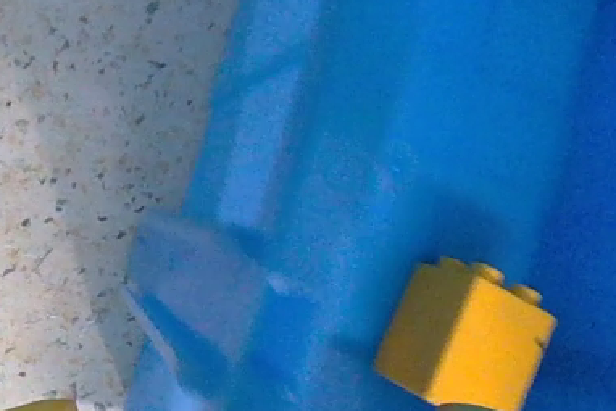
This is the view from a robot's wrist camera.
The breadth of the yellow brick @ (466, 339) is about 4.3 centimetres.
In camera coordinates, the yellow brick @ (466, 339) has a depth of 18.0 centimetres.
